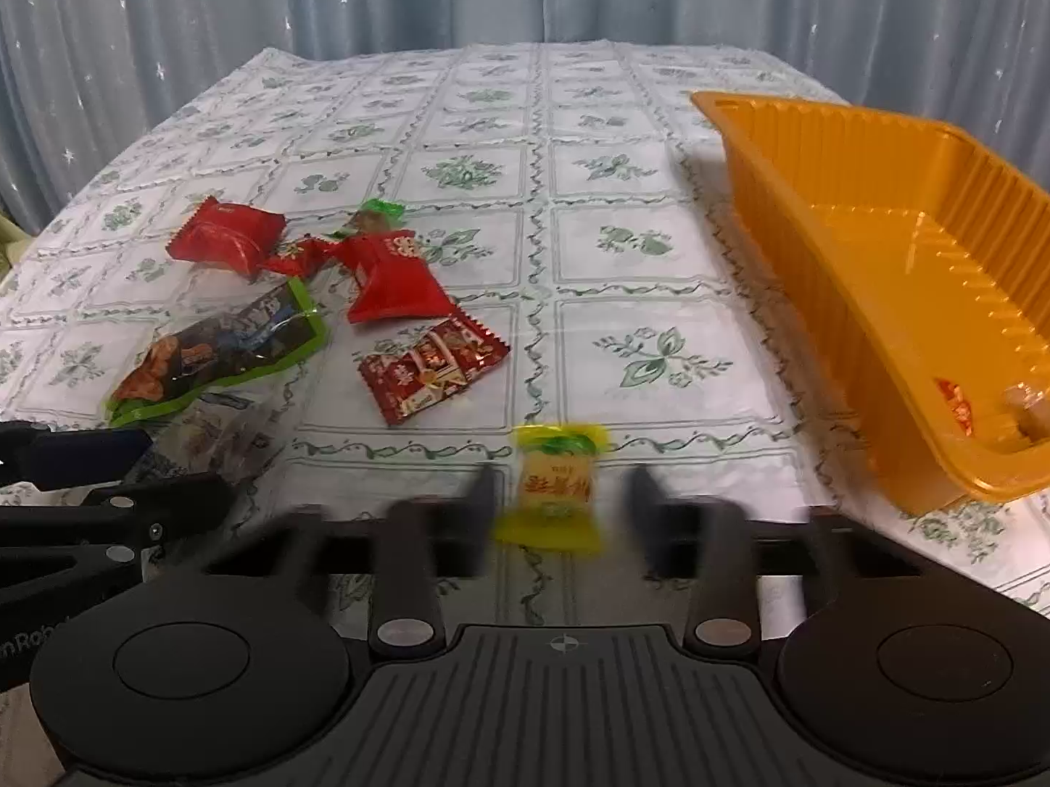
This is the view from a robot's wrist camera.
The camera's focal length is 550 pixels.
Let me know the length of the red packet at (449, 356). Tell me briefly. Roughly 5.2 cm.
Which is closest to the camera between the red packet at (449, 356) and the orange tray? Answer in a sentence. The red packet is closer to the camera.
